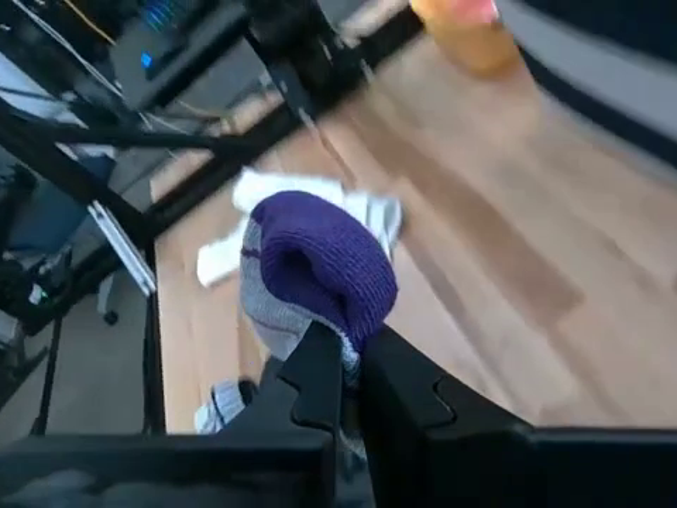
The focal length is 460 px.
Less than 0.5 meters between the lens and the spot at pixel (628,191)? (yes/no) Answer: Yes.
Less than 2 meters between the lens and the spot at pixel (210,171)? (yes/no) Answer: Yes.
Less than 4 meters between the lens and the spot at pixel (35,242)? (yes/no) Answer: Yes.
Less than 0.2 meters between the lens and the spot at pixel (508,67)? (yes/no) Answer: No.
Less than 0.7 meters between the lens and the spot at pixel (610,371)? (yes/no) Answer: Yes.
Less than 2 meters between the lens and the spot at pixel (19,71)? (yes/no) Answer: No.
